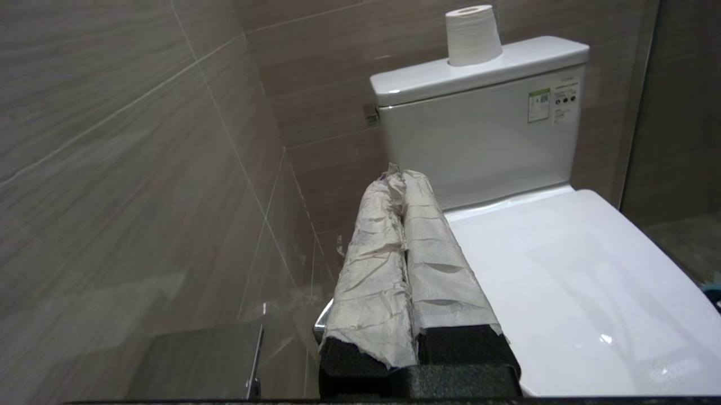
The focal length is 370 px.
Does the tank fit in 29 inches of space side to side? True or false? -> true
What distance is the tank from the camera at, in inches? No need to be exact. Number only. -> 29
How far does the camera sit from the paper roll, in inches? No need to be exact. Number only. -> 29
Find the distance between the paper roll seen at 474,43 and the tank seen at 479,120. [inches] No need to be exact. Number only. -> 6
